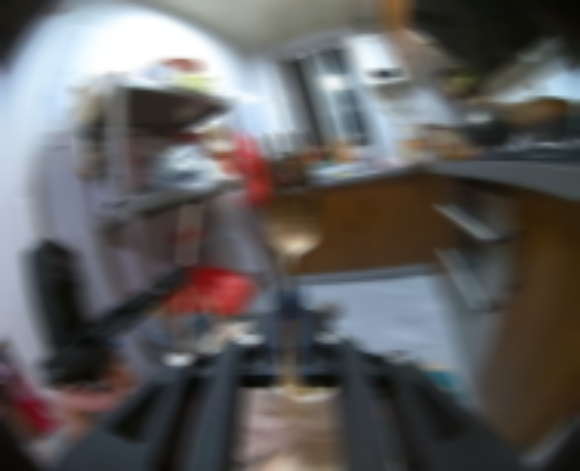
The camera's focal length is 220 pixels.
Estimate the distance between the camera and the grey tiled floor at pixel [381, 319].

1141 mm

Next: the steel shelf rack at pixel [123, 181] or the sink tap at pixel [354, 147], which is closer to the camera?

the steel shelf rack

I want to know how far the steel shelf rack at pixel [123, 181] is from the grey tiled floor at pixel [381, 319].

1316 mm

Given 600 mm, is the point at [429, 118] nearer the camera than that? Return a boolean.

false

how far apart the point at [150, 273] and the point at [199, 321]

241 mm

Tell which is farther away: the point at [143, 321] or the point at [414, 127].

the point at [414, 127]

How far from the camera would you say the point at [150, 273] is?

474 mm

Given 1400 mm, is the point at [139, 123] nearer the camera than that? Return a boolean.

true

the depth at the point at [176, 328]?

516 mm

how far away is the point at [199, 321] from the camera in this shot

628 mm

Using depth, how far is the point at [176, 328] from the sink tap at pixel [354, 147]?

1955 mm

